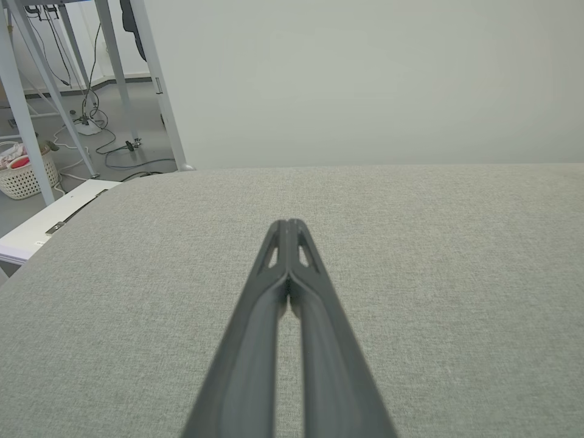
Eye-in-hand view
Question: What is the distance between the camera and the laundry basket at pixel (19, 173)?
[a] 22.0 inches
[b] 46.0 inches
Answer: [b] 46.0 inches

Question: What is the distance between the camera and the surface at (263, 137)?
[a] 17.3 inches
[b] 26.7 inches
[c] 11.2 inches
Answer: [b] 26.7 inches

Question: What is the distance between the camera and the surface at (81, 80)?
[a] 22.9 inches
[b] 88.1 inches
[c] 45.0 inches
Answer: [b] 88.1 inches

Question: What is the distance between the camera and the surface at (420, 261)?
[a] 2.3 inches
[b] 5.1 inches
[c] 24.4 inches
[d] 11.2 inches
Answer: [d] 11.2 inches

